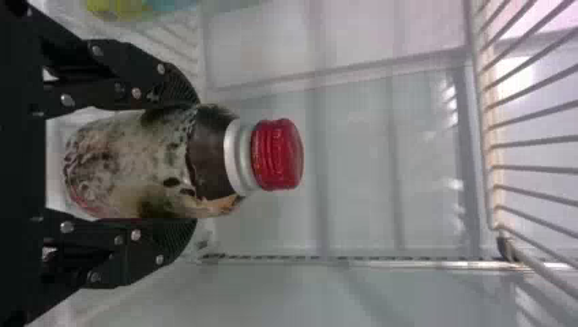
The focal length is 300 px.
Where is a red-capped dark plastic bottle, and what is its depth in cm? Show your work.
Location: (161, 164)
Opposite edges: (183, 109), (183, 217)
Size in pixels = 217 - 109 = 108 px
Physical size ≈ 5.2 cm
Depth = focal length * physical size / size in pixels = 300 * 5.2 / 108 = 14.4 cm
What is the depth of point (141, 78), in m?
0.13
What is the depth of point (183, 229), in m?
0.15
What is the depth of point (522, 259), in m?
0.22
